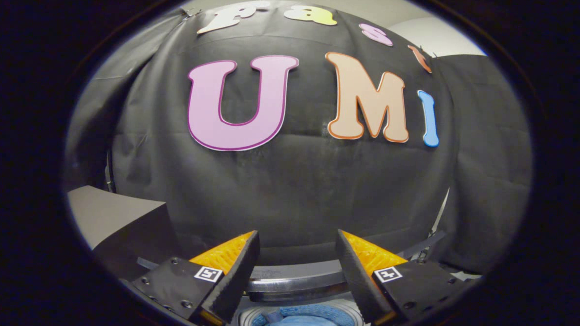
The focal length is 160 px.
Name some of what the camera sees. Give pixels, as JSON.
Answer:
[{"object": "washing machine", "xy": [299, 282]}]

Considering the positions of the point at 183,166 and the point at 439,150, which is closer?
the point at 183,166

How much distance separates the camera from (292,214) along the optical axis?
0.414m

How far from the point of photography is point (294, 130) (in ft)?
1.255

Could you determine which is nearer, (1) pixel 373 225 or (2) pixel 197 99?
(2) pixel 197 99

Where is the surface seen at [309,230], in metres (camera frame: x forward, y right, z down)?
(0.426, 0.055, 0.227)

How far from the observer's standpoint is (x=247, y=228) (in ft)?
1.339

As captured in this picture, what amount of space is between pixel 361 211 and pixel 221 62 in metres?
0.668

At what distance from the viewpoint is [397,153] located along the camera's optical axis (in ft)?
1.408

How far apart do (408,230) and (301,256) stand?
1.538 ft

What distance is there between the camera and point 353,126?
1.238 feet

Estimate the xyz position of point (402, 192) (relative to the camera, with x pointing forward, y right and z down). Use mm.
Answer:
(451, 392, 115)

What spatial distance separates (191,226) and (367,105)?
657mm

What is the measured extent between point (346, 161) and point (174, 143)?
480mm

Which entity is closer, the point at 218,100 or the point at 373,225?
the point at 218,100

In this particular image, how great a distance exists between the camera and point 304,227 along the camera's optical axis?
422 mm

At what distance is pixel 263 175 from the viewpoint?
0.394 meters

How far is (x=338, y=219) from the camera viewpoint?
432 mm
